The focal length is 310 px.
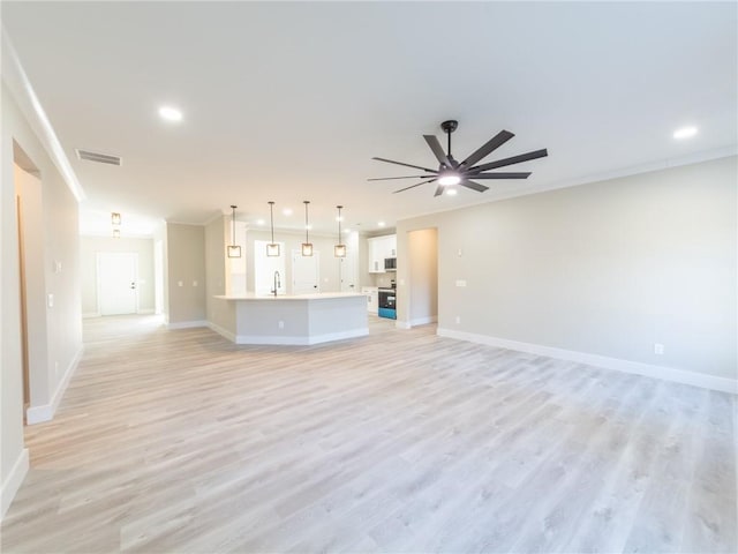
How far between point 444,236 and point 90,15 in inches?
227

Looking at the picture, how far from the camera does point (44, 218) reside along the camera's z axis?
9.78ft

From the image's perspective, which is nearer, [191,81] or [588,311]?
[191,81]

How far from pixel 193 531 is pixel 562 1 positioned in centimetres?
335

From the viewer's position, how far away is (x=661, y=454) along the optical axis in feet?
7.73

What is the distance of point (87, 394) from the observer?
139 inches

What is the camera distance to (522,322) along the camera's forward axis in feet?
17.2

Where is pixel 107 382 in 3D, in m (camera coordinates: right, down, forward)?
(-3.28, 1.33, 3.88)

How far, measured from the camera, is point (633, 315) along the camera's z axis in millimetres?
4145

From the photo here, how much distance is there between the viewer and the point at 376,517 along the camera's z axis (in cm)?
175

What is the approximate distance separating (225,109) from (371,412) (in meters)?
2.97

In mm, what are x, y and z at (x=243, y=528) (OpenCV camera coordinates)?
(-678, 1359, 1675)

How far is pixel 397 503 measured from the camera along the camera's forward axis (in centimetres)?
185

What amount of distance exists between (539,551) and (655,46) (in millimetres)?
2929

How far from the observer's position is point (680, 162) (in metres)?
3.74

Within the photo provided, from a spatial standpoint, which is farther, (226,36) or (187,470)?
(187,470)

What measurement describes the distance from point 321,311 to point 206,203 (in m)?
2.90

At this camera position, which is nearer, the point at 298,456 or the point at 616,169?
the point at 298,456

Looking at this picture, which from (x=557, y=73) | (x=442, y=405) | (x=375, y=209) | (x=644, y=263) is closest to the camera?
(x=557, y=73)

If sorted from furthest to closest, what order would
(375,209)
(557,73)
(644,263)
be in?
(375,209) > (644,263) > (557,73)

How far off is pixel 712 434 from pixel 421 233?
594cm

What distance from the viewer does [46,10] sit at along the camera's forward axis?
1.57 metres

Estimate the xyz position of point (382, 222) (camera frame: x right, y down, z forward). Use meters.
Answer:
(0.35, -1.45, 8.17)
